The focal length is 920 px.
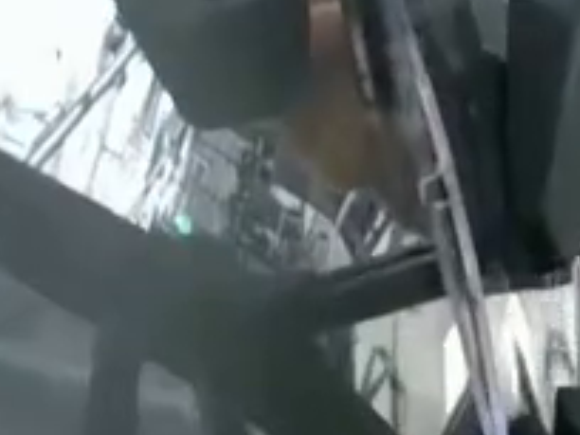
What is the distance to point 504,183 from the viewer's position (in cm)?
12.3

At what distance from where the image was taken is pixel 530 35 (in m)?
0.132

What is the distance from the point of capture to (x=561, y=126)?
0.124 metres

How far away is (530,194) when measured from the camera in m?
0.121
